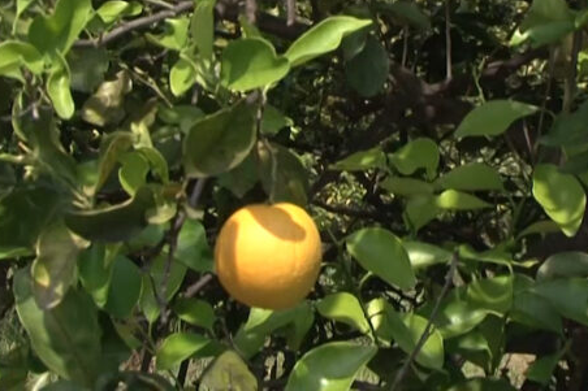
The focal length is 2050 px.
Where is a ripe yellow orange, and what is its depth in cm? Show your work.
Location: (268, 255)
Edges: (228, 292), (310, 217)
Apparent size = √((310 − 228)² + (292 − 217)²) = 111 px
True size ≈ 7.0 cm
Distance = focal length × true size / apparent size = 2050 × 7.0 / 111 = 129.3 cm
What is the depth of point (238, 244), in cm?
127.1
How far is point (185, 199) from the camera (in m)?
1.230
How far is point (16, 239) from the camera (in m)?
1.248
